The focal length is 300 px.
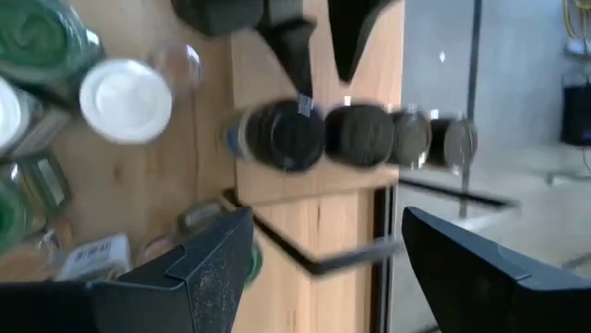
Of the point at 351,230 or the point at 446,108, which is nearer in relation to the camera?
the point at 351,230

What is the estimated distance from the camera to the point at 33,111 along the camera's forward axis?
0.16 metres

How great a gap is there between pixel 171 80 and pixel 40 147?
0.10 metres

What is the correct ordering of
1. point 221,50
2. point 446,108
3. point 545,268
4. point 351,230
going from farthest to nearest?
point 446,108
point 351,230
point 221,50
point 545,268

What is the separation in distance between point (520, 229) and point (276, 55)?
2685 mm

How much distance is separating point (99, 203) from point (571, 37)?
306.3 centimetres

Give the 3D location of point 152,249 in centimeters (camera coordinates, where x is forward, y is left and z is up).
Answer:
(24.1, 12.1, -6.7)

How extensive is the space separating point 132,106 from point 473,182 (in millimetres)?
2085

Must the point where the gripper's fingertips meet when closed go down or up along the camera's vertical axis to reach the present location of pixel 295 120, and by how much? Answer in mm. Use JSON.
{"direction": "up", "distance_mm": 44}

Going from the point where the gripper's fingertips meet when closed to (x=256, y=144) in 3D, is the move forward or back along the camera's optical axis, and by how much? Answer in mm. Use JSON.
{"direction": "forward", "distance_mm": 66}

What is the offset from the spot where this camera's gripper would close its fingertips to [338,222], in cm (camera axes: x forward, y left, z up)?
(27.1, -3.7, -5.2)

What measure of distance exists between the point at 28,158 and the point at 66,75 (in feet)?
0.24

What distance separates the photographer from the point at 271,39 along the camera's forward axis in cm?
18.7

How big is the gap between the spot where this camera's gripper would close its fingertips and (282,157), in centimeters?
6.5

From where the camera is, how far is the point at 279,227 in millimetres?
341

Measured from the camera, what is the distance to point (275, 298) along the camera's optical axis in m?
0.35

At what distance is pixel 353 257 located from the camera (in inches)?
7.01

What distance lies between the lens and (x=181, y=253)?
0.07 m

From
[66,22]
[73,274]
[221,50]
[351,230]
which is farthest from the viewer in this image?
[351,230]

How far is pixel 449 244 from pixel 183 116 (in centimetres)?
25.7

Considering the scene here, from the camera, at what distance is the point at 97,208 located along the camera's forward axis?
0.829ft

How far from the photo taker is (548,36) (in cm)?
208.0

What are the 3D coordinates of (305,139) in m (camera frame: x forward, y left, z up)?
(0.171, -0.002, 0.016)

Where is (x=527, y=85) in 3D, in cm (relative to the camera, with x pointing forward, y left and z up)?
(204.4, -156.4, 56.1)

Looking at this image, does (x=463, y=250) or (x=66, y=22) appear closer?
(x=463, y=250)

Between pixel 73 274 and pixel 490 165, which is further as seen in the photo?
pixel 490 165

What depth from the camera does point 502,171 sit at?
2.03 meters
